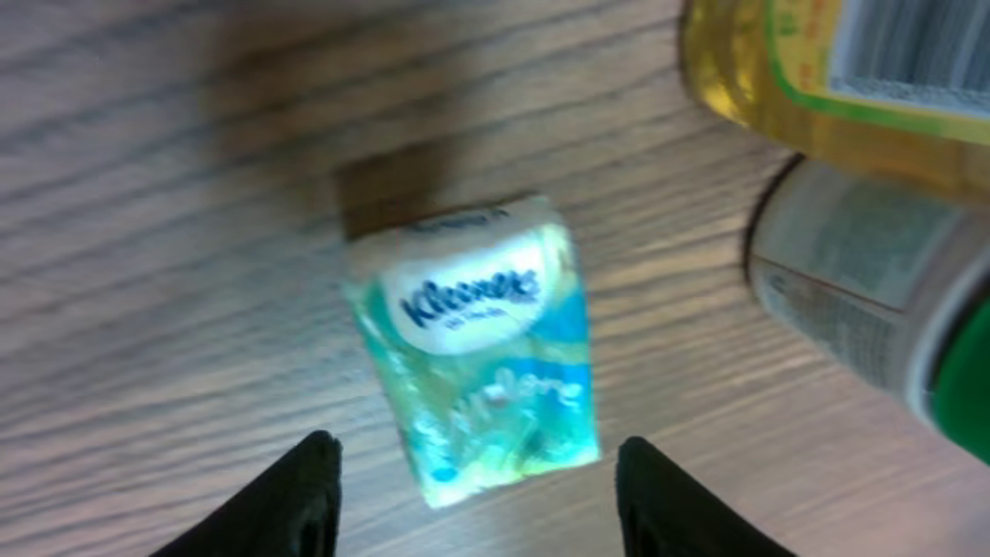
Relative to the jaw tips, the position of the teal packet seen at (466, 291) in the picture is higher.
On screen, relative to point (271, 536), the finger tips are higher.
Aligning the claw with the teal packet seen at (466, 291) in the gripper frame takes 0.5 cm left and 2.3 cm up.
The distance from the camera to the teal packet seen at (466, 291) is 10.8 cm.
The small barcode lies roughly 9.8 cm from the fingertips.
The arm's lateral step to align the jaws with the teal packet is 0.5 cm left.
